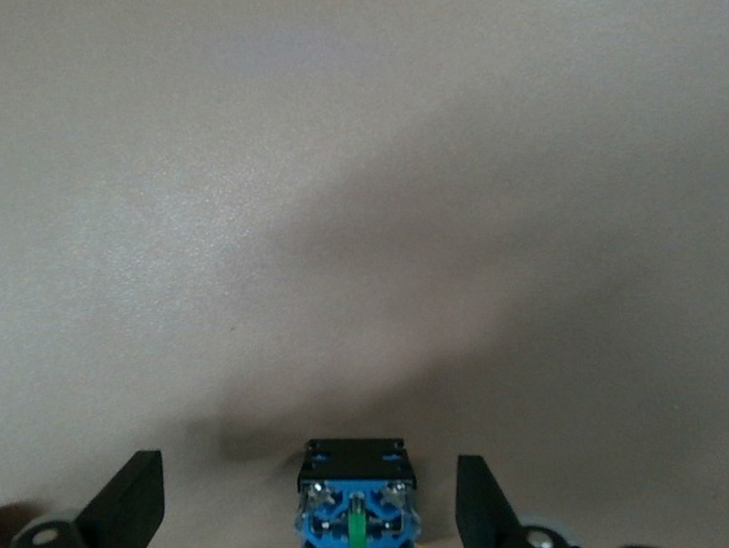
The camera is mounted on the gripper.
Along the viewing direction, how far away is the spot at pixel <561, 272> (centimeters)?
The depth is 17 centimeters.

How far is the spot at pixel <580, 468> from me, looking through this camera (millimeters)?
About 173 millimeters from the camera.

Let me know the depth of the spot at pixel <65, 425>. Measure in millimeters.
It's roughly 171 millimeters from the lens.

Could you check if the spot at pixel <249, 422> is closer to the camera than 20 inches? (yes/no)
Yes.

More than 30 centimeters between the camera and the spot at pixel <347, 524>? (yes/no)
No.

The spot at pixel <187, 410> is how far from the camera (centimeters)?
The spot at pixel <187, 410> sits about 17 centimeters away.

